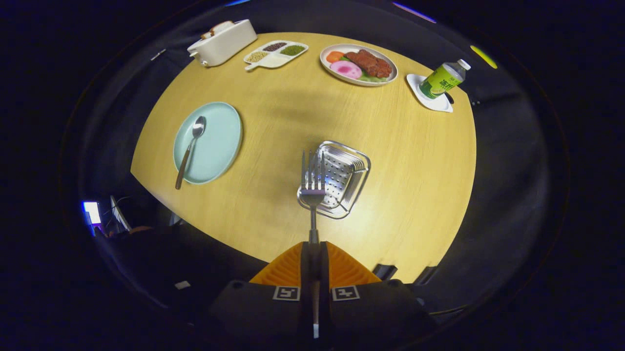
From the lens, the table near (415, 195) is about 29.0 centimetres away.
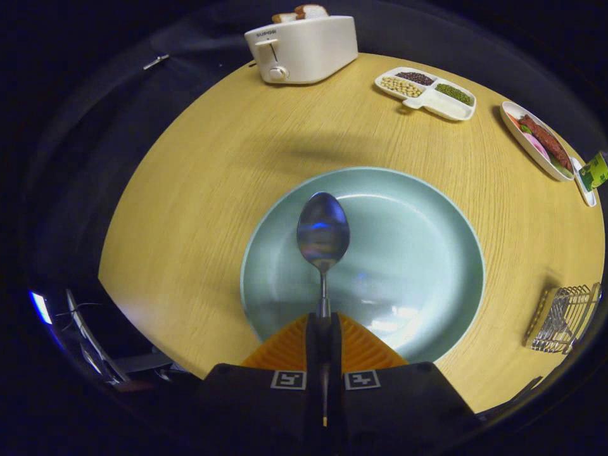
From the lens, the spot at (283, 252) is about 18.4 centimetres away.
